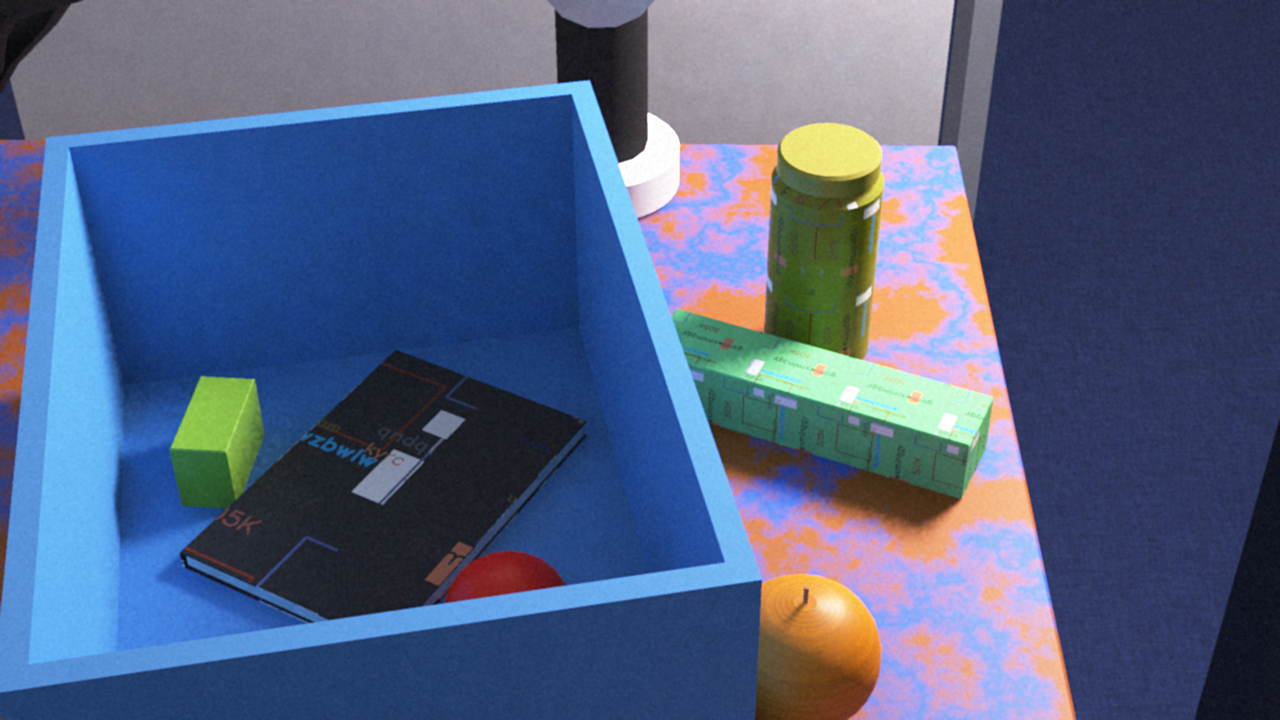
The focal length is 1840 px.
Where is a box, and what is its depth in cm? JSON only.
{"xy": [217, 442], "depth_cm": 99.6}
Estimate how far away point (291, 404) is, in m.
1.086
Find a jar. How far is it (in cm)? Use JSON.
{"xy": [824, 238], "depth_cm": 103.8}
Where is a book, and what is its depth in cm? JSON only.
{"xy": [386, 495], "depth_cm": 100.9}
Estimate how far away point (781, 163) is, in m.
1.032
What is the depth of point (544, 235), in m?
1.093
